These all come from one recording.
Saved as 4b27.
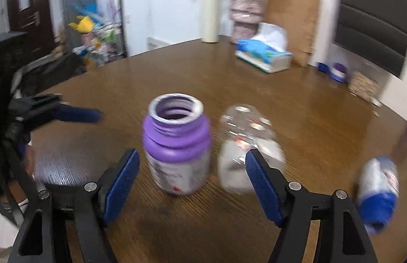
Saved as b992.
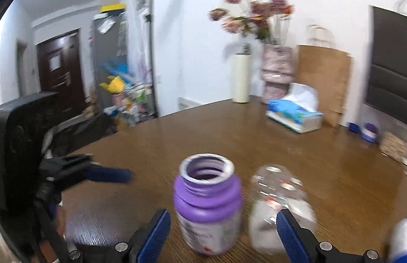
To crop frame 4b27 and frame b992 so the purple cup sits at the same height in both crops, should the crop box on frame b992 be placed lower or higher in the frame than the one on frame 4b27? lower
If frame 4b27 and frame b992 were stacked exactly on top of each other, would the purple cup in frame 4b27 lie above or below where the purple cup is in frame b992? above
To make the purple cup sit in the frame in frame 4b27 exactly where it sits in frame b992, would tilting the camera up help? yes
